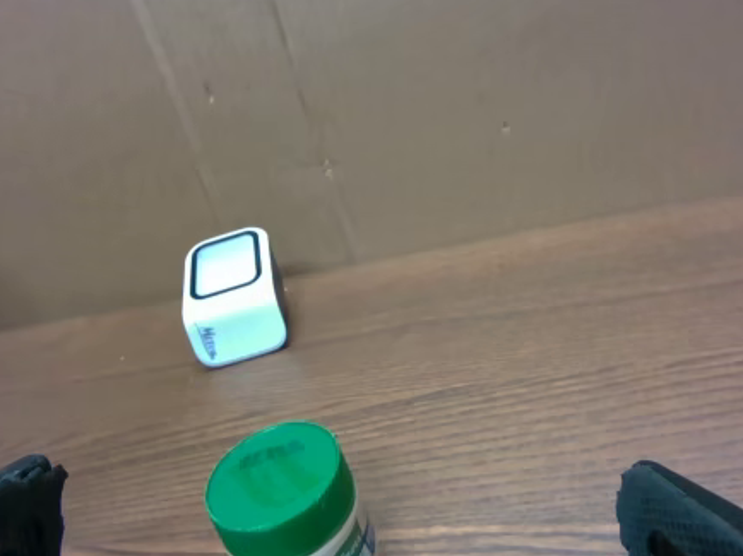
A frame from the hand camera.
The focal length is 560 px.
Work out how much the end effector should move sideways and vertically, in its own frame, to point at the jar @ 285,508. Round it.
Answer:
3 centimeters left / 11 centimeters down
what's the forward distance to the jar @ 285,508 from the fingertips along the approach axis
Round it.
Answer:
10 centimeters
